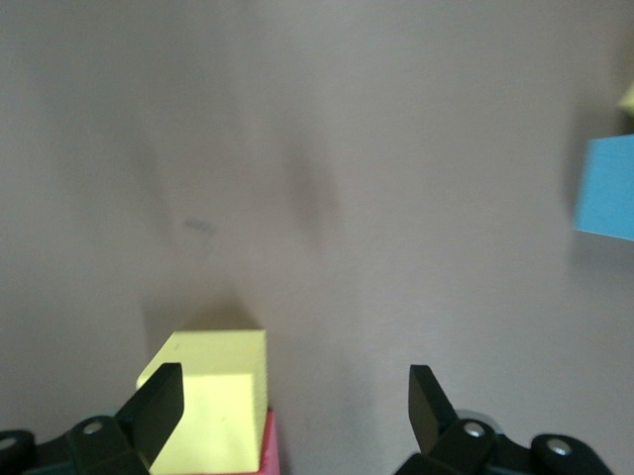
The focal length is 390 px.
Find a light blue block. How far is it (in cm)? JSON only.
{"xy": [606, 192], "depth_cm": 23.5}
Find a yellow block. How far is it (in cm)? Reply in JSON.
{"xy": [216, 437], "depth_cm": 21.3}
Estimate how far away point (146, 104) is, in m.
0.234
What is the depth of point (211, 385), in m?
0.208
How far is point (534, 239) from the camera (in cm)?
25.8
